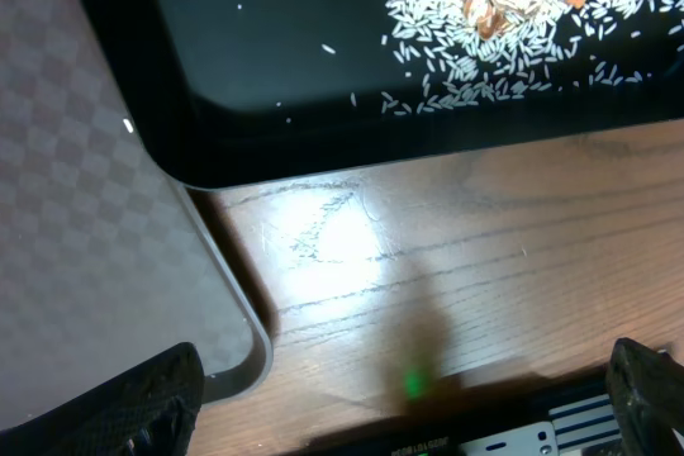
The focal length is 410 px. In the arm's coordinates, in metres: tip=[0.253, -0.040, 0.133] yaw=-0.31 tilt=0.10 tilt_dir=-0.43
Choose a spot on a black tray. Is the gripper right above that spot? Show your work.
Black tray: pixel (193, 48)
Spot straight below the gripper: (370, 175)
Error right in the image ~ -0.081 m
Error up in the image ~ 0.065 m
Image right, in the arm's axes = (cos(yaw), sin(yaw)) = (cos(-0.31), sin(-0.31)) = (0.952, -0.305)
Image up, in the arm's axes = (-sin(yaw), cos(yaw)) = (0.305, 0.952)
Move = error right * image right + error up * image up = -0.081 * (0.952, -0.305) + 0.065 * (0.305, 0.952) = (-0.057, 0.087) m
Goal = tip + move = (0.253, -0.040) + (-0.057, 0.087) = (0.196, 0.047) m
Distance to move = sqrt((-0.057)**2 + 0.087**2) = 0.104 m
Lined up (within 0.02 m)? 0.104 >= 0.02, so no
